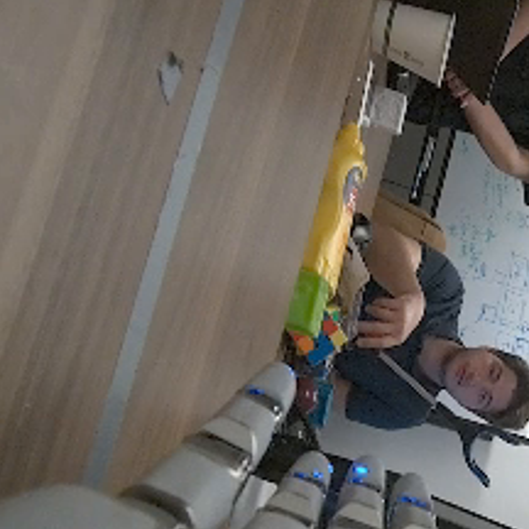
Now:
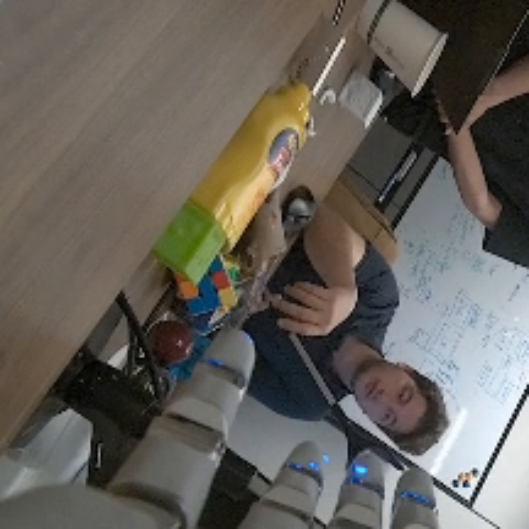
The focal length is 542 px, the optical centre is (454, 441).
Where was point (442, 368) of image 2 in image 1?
[516, 334]
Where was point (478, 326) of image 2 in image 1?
out of view
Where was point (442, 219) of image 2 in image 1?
[474, 190]
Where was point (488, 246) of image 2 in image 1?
out of view
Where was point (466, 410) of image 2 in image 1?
out of view
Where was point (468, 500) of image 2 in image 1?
out of view
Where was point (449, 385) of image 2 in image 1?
out of view
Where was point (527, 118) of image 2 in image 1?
out of view
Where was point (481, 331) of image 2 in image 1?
out of view
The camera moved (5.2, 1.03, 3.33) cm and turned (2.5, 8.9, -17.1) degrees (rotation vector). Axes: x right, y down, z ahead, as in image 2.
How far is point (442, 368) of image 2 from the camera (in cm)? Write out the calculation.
Same point in image 1: (516, 334)
Lens distortion: small, but non-square pixels can throw off triangulation
Depth by eye: about 209.8 cm
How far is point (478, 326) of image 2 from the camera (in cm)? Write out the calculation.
Same point in image 1: out of view, so can't triangulate
Depth by eye: about 214.0 cm
